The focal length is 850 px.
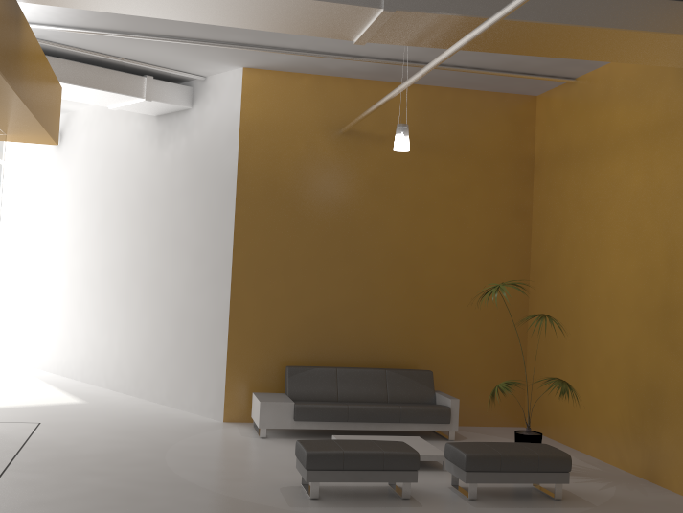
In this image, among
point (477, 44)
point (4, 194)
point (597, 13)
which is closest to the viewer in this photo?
point (597, 13)

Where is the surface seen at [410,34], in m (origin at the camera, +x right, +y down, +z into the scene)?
(0.60, -1.93, 7.37)

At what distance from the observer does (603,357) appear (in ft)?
31.6

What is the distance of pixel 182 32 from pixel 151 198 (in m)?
3.58

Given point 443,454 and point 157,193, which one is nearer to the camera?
point 443,454

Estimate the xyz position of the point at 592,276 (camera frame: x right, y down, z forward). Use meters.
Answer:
(2.91, 0.23, 9.95)

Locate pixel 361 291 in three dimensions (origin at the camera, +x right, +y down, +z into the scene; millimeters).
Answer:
(260, 448, 11082)

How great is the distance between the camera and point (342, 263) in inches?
434

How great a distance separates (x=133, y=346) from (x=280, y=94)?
438cm

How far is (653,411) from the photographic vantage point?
8.63 m

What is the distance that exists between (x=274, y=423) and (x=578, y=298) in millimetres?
3896

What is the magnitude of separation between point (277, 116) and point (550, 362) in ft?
15.4

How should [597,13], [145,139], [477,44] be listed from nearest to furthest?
[597,13], [477,44], [145,139]

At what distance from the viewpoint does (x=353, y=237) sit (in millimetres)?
11074

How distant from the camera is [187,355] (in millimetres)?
11379

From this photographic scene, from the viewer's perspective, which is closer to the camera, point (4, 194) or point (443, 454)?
point (443, 454)

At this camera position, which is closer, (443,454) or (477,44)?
(477,44)

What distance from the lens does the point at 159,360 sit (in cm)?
1190

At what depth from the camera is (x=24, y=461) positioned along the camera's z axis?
8.01 meters

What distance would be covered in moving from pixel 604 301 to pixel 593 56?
9.81 ft

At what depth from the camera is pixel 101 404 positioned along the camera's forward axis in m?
11.6

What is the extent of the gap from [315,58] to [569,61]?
9.76 ft

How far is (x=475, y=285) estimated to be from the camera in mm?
11424
